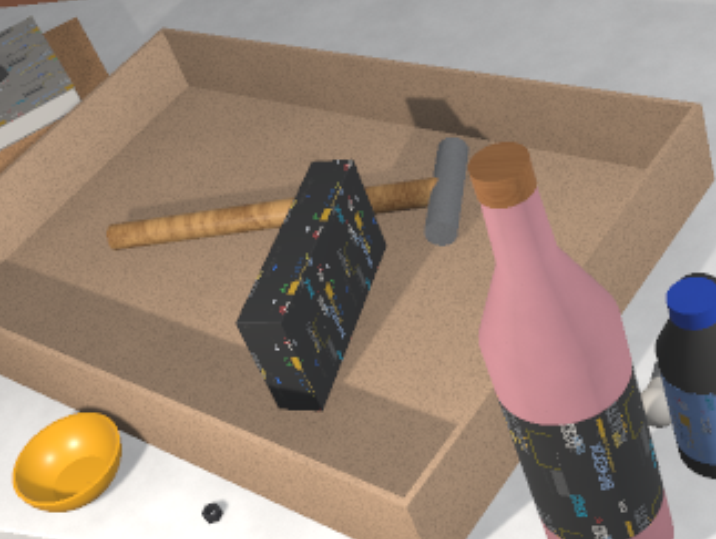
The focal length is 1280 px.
The hammer at pixel column 267, row 216 appears at a camera distance of 1.118 metres.
The straight-line distance between the bottle at pixel column 566, row 387 and the book at pixel column 5, row 105 is 0.834 metres.
The point at column 140, row 38 appears at a camera distance of 1.491 metres.
The additional distance from the camera to the book at pixel column 5, row 105, beyond the point at column 663, row 497, is 0.543 metres.
For the point at column 251, row 426 versus the bottle at pixel column 566, row 387, the deeper object is the point at column 251, row 426.
As far as I can tell, the point at column 455, row 342 is 0.966 metres from the camera.
